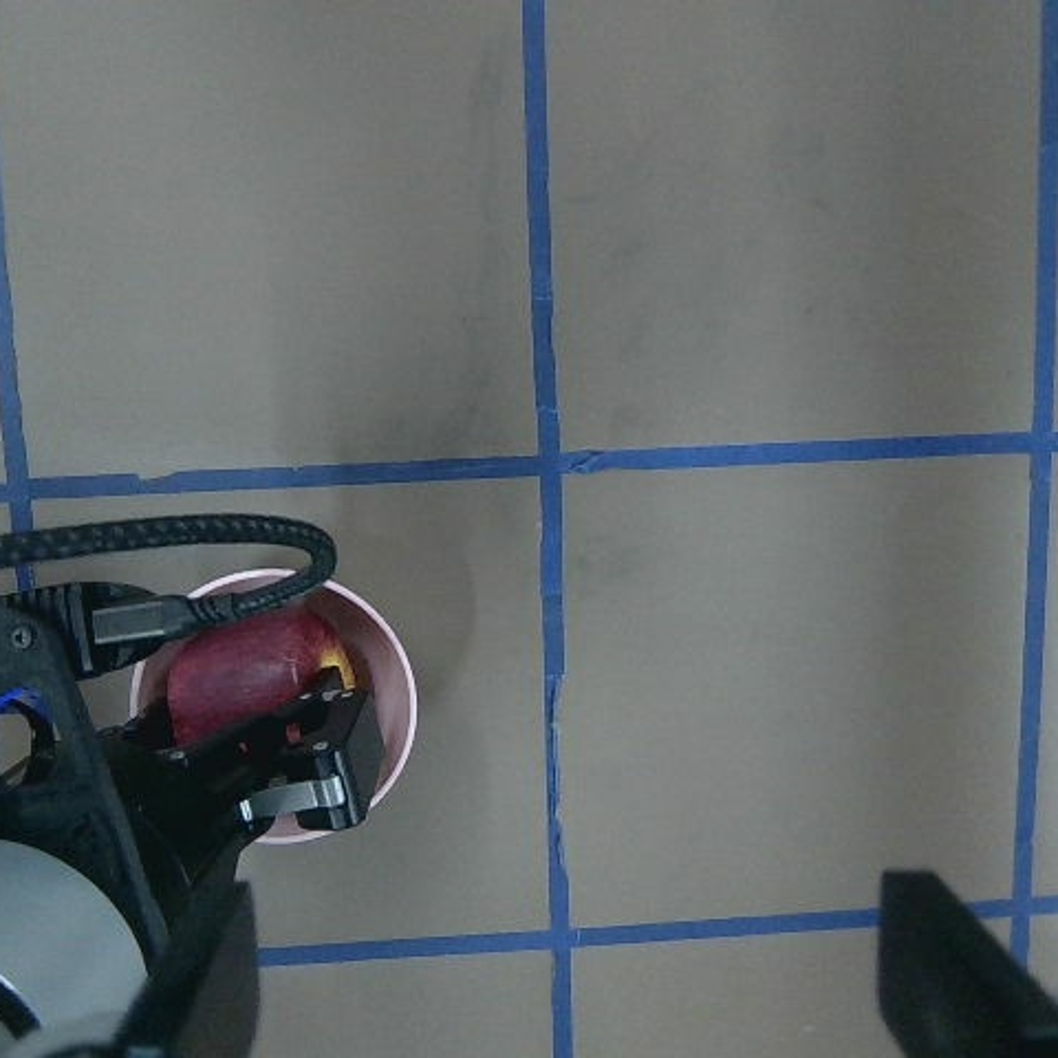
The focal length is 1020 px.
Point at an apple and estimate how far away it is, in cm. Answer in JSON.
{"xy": [243, 671], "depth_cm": 40.4}
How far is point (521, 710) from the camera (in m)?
0.489
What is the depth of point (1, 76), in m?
0.436
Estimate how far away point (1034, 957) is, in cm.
52.2
